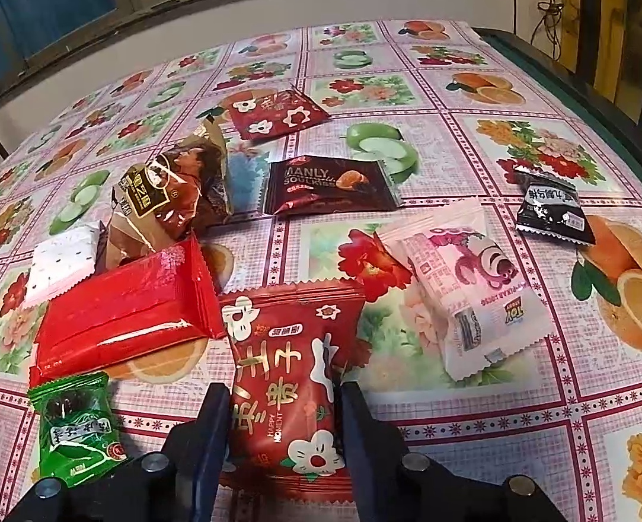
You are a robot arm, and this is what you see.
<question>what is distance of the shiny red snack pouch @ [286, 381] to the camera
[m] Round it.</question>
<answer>Roughly 0.10 meters.</answer>
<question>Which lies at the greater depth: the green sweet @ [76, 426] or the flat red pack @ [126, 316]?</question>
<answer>The flat red pack.</answer>
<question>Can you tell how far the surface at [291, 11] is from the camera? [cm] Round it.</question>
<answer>Roughly 102 centimeters.</answer>
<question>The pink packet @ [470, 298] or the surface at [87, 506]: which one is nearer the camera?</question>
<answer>The surface at [87, 506].</answer>
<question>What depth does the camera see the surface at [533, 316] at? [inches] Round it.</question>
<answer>Roughly 5 inches.</answer>
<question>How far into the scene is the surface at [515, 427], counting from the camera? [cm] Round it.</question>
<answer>Roughly 11 centimeters.</answer>
